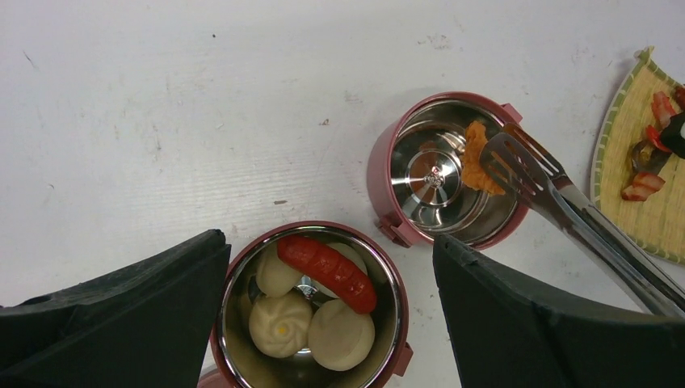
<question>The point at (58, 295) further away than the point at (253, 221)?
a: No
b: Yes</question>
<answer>a</answer>
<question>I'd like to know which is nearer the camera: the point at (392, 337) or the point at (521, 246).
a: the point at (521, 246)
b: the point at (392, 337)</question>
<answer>b</answer>
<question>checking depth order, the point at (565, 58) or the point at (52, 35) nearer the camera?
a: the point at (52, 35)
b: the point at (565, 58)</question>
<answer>a</answer>
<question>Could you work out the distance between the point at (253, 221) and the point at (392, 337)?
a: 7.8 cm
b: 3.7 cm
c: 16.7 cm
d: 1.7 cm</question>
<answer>c</answer>
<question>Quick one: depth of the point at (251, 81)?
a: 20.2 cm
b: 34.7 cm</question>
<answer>b</answer>
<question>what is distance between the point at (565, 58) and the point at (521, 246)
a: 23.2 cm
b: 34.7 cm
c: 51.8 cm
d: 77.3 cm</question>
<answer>a</answer>
